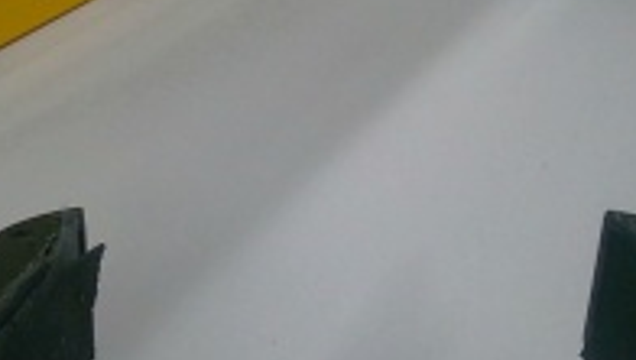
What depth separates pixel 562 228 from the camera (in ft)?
0.732

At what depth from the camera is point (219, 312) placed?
186mm

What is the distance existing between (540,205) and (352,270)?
70mm

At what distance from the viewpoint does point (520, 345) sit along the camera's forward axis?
19.2 centimetres

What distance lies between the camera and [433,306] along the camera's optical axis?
197 mm

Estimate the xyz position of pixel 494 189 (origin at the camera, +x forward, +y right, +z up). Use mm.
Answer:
(231, 57, -3)

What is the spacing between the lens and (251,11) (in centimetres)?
28.1

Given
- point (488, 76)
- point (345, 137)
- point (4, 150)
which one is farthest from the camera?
point (488, 76)

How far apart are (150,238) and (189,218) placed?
13 millimetres

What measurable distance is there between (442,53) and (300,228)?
108 millimetres

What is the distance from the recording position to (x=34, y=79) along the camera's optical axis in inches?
9.39

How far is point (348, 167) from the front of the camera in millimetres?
229

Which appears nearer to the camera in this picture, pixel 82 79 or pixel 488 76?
pixel 82 79

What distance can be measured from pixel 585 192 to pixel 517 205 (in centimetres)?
2.6

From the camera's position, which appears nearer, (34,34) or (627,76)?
(34,34)

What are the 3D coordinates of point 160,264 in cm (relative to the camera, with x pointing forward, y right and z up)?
(19.4, -4.4, -2.4)

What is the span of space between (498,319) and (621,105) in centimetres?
11.7

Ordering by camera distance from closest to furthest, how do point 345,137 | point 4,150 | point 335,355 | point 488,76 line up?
point 335,355, point 4,150, point 345,137, point 488,76

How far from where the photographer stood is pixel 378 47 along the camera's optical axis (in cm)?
27.6

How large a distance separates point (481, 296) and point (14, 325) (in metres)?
0.154

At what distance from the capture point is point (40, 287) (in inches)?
2.94

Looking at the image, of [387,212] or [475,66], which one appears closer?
[387,212]

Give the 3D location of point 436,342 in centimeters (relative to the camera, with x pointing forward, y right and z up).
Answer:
(18.9, 3.2, -4.4)
